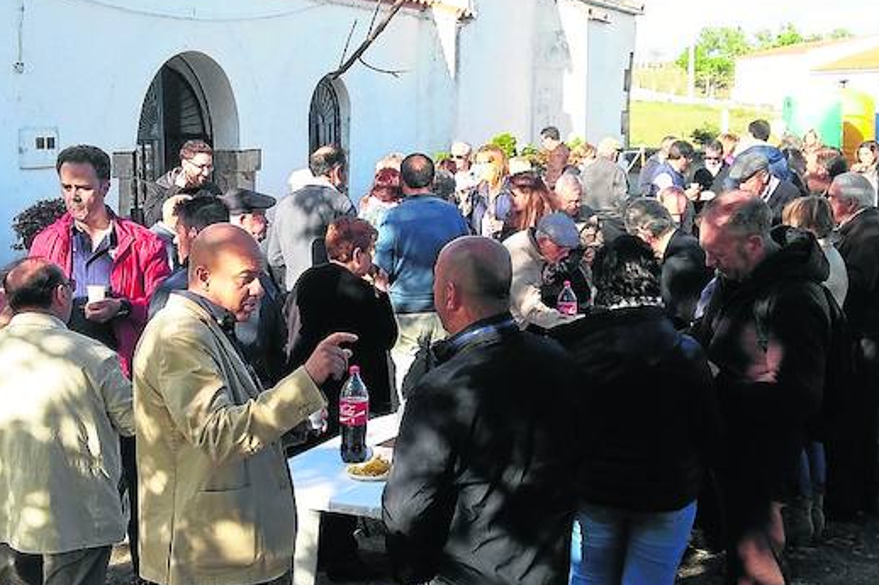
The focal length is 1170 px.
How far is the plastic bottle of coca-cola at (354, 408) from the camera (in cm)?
436.5
